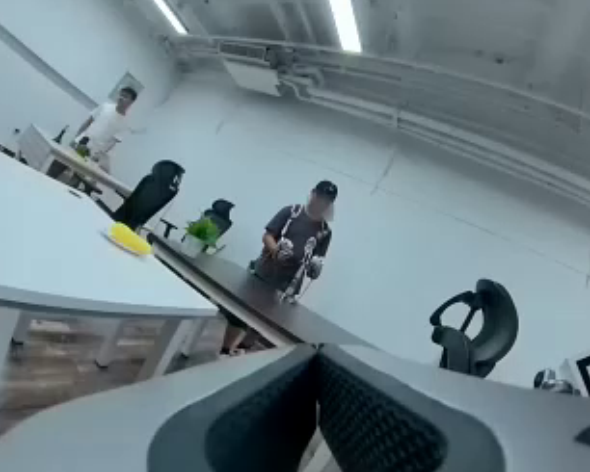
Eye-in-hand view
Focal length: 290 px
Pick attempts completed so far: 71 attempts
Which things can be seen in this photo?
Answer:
In view are two people, tables, office chairs, a green plant in a pot, a yellow object, ceiling lights and dark gripper jaws.
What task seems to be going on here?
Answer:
A person in a cap seems to be operating some handheld or worn equipment at a table, perhaps to control the robot.
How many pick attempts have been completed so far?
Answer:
So far, 71 attempts have been completed.
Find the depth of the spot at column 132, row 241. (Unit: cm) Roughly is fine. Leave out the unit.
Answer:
85
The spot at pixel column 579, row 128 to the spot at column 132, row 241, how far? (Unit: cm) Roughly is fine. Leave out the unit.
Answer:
373
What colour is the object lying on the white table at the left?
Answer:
The object on the white table is yellow.
